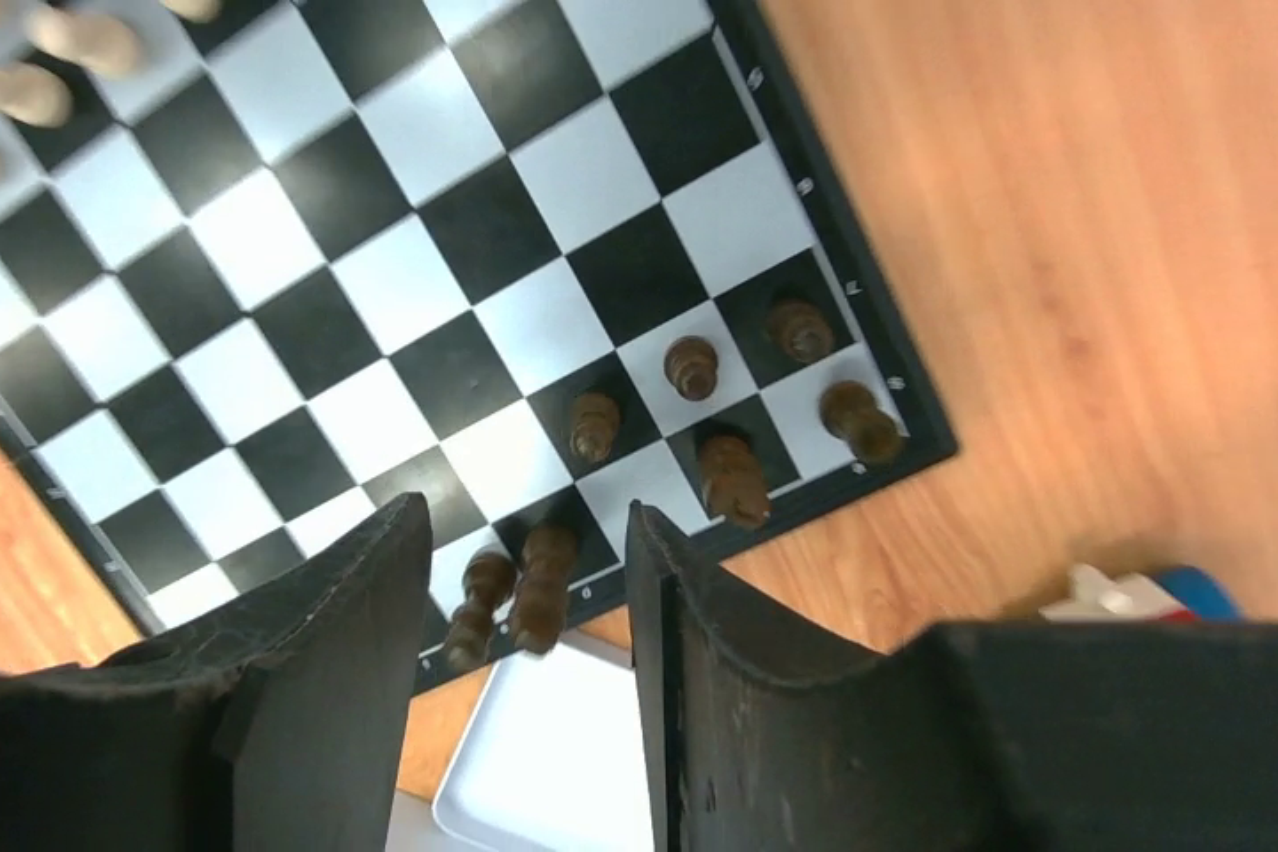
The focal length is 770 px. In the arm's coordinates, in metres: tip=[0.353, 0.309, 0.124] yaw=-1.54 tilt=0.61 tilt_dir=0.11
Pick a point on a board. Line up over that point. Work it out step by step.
Board: pixel (366, 231)
Spot straight below the gripper: (555, 402)
Error right in the image ≈ -0.055 m
Error up in the image ≈ 0.052 m
Image right, in the arm's axes = (cos(yaw), sin(yaw)) = (cos(-1.54), sin(-1.54)) = (0.031, -1.000)
Image up, in the arm's axes = (-sin(yaw), cos(yaw)) = (1.000, 0.031)
Move = error right * image right + error up * image up = -0.055 * (0.031, -1.000) + 0.052 * (1.000, 0.031) = (0.050, 0.057) m
Target = tip + move = (0.353, 0.309) + (0.050, 0.057) = (0.403, 0.366) m
Length of the move = sqrt(0.050^2 + 0.057^2) = 0.076 m
Lined up before moving (within 0.02 m)? 0.076 >= 0.02, so no
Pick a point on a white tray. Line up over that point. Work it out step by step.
White tray: pixel (544, 781)
Spot straight below the gripper: (555, 402)
Error right in the image ≈ -0.008 m
Error up in the image ≈ -0.158 m
Image right, in the arm's axes = (cos(yaw), sin(yaw)) = (cos(-1.54), sin(-1.54)) = (0.031, -1.000)
Image up, in the arm's axes = (-sin(yaw), cos(yaw)) = (1.000, 0.031)
Move = error right * image right + error up * image up = -0.008 * (0.031, -1.000) + (-0.158) * (1.000, 0.031) = (-0.158, 0.003) m
Target = tip + move = (0.353, 0.309) + (-0.158, 0.003) = (0.195, 0.312) m
Length of the move = sqrt((-0.158)^2 + 0.003^2) = 0.158 m
Lined up before moving (within 0.02 m)? 0.158 >= 0.02, so no
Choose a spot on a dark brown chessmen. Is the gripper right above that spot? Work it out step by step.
Dark brown chessmen: pixel (858, 421)
Spot straight below the gripper: (555, 402)
Error right in the image ≈ 0.082 m
Error up in the image ≈ 0.002 m
Image right, in the arm's axes = (cos(yaw), sin(yaw)) = (cos(-1.54), sin(-1.54)) = (0.031, -1.000)
Image up, in the arm's axes = (-sin(yaw), cos(yaw)) = (1.000, 0.031)
Move = error right * image right + error up * image up = 0.082 * (0.031, -1.000) + 0.002 * (1.000, 0.031) = (0.005, -0.082) m
Target = tip + move = (0.353, 0.309) + (0.005, -0.082) = (0.358, 0.227) m
Length of the move = sqrt(0.005^2 + (-0.082)^2) = 0.082 m
Lined up (within 0.02 m)? 0.082 >= 0.02, so no
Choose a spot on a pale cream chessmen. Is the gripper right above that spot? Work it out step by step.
Pale cream chessmen: pixel (16, 89)
Spot straight below the gripper: (555, 402)
Error right in the image ≈ -0.150 m
Error up in the image ≈ 0.092 m
Image right, in the arm's axes = (cos(yaw), sin(yaw)) = (cos(-1.54), sin(-1.54)) = (0.031, -1.000)
Image up, in the arm's axes = (-sin(yaw), cos(yaw)) = (1.000, 0.031)
Move = error right * image right + error up * image up = -0.150 * (0.031, -1.000) + 0.092 * (1.000, 0.031) = (0.087, 0.153) m
Target = tip + move = (0.353, 0.309) + (0.087, 0.153) = (0.440, 0.462) m
Length of the move = sqrt(0.087^2 + 0.153^2) = 0.176 m
Lined up (within 0.02 m)? 0.176 >= 0.02, so no
